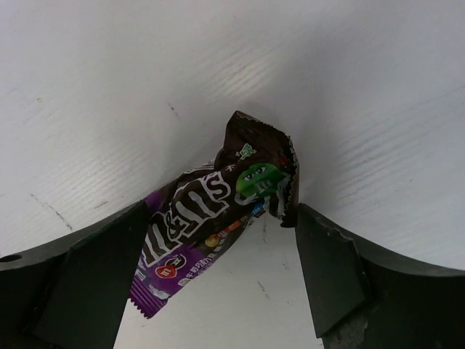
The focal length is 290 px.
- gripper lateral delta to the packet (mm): left by 8
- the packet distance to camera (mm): 132
